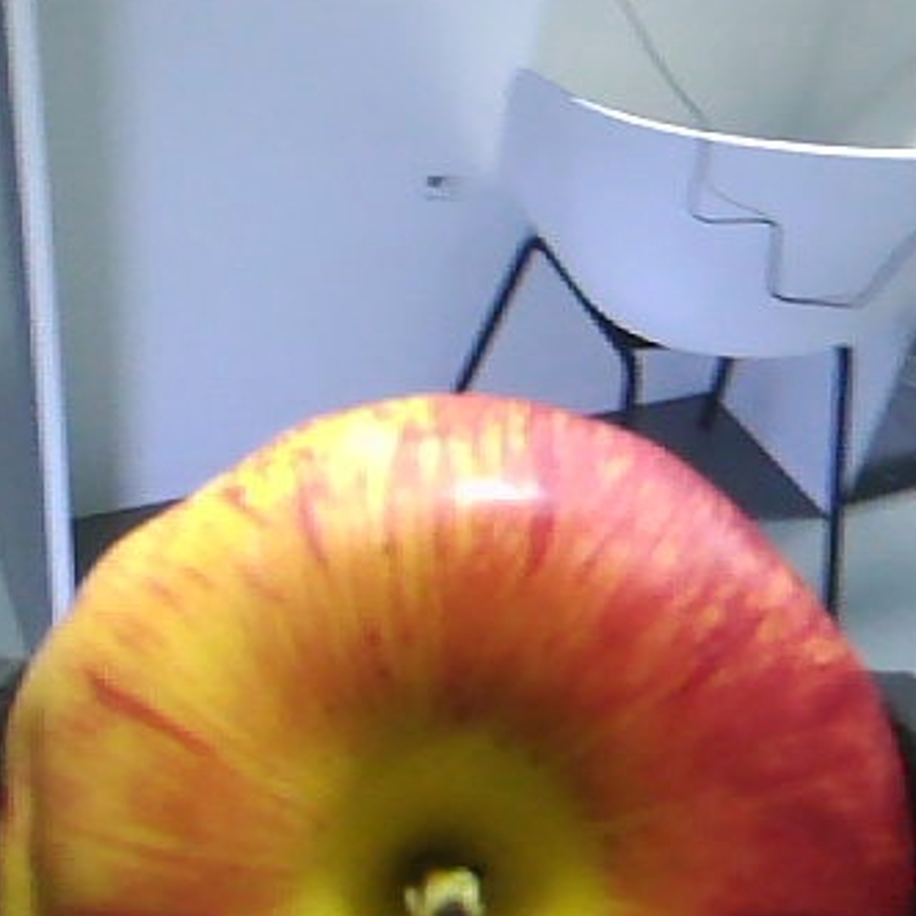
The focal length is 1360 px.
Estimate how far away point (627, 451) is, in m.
0.109
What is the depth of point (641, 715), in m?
0.098
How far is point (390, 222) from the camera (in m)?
1.700
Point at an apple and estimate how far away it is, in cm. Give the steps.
Position in the image: (478, 718)
Edge pixels: (6, 761), (900, 761)
Apparent span = 900 - 6 = 894 px
Physical span ≈ 6.7 cm
Depth = focal length * physical span / apparent span = 1360 * 6.7 / 894 = 10.2 cm
